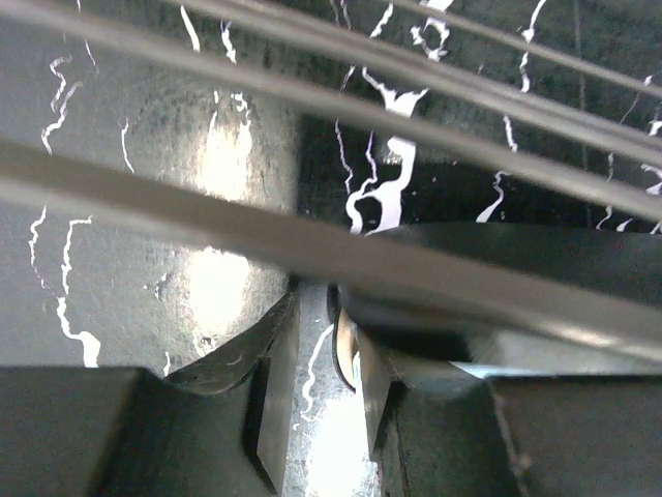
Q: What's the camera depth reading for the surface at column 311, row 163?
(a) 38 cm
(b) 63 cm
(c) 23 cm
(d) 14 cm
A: d
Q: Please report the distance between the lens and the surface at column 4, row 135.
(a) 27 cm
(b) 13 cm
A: b
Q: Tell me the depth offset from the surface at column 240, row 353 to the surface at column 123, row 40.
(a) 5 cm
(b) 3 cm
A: b
